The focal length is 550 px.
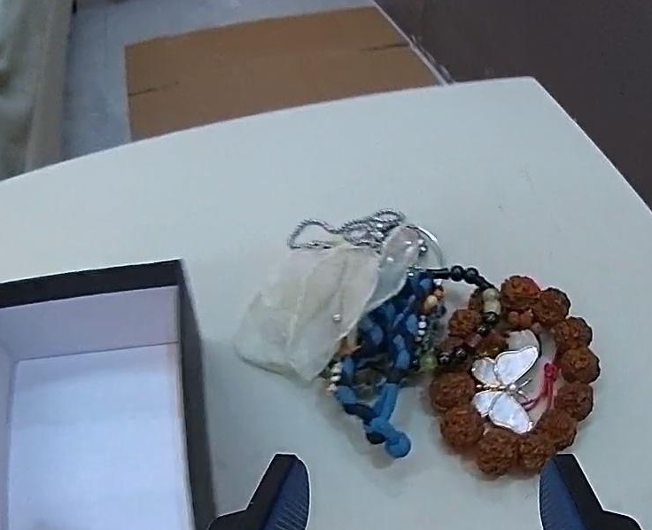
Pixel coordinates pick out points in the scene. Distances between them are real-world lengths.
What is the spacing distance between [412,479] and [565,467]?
5.00 inches

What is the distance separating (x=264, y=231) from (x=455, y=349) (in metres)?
0.126

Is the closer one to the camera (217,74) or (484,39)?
(484,39)

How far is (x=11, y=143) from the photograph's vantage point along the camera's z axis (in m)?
0.533

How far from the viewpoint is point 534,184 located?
1.075ft

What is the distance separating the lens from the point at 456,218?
309 millimetres

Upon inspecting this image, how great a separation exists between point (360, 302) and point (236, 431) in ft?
0.257

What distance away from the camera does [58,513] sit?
19.8cm

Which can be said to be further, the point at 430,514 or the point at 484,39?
the point at 484,39

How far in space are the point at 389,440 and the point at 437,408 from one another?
1.34 inches

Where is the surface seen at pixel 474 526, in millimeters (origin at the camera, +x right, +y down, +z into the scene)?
(59, 108, 201)

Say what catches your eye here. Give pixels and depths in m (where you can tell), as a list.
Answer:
- blue beaded strand [384,350]
- white table [637,258]: 0.292 m
- white butterfly brooch [504,386]: 0.234 m
- clear pouch [311,307]
- open black box [73,407]: 0.230 m
- silver chain [352,229]

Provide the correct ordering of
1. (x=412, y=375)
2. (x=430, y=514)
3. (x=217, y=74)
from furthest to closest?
(x=217, y=74), (x=412, y=375), (x=430, y=514)

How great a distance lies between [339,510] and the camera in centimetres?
20.7

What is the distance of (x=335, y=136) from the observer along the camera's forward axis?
0.350 m

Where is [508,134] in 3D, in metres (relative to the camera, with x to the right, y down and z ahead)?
(0.124, -0.094, 0.359)

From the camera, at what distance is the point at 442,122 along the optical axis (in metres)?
0.364

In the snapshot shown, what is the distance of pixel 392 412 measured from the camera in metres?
0.216
